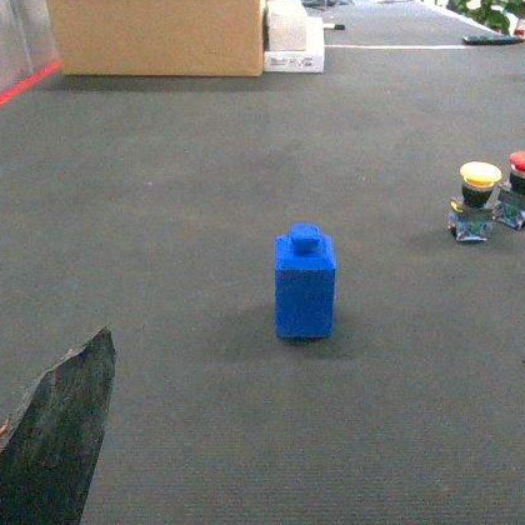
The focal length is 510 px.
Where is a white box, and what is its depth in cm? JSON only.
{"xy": [286, 15], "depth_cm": 112.3}
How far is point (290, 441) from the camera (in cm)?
33.2
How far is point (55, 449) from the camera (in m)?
0.078
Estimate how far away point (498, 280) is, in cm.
47.7
